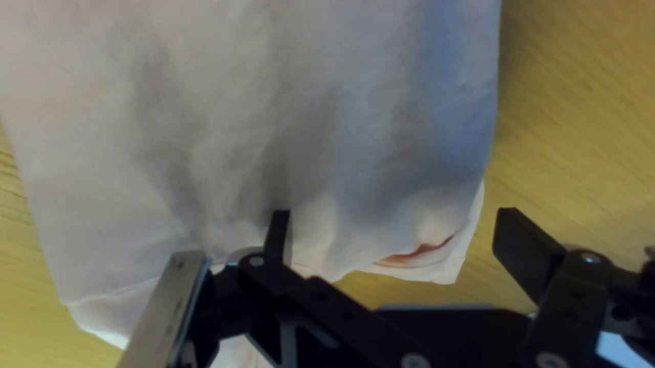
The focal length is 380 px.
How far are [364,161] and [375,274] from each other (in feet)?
0.275

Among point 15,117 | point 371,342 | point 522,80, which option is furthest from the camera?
point 522,80

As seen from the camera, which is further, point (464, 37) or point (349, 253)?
point (349, 253)

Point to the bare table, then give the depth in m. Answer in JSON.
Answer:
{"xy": [578, 128], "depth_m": 0.206}

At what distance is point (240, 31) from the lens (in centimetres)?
14.4

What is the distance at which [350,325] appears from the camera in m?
0.082

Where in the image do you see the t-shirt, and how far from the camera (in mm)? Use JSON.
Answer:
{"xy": [230, 128], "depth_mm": 156}

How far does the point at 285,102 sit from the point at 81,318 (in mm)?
131

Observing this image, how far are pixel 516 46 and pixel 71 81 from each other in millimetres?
192

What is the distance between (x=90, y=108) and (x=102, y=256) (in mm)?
63

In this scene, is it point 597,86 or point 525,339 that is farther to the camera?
point 597,86

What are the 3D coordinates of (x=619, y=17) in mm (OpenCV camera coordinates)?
(142, -82, 184)

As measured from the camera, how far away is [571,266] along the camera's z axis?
0.113m

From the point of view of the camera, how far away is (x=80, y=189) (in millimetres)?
153

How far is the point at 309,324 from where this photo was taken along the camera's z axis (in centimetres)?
8.7

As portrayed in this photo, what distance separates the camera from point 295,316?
9.1 cm

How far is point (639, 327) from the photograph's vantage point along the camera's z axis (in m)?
0.113

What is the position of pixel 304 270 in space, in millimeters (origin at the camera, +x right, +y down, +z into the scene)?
(-11, 41, 182)

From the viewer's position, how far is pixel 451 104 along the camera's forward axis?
0.518 ft
